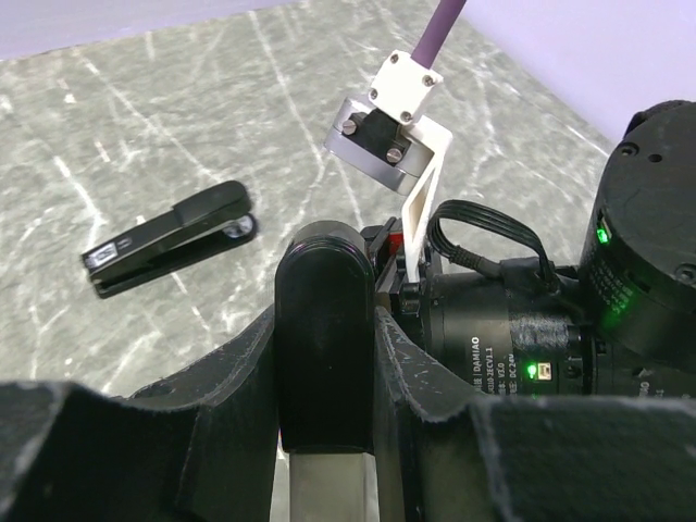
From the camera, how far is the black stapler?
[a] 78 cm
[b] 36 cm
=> [b]
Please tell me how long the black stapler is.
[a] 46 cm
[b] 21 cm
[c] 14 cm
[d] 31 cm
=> [c]
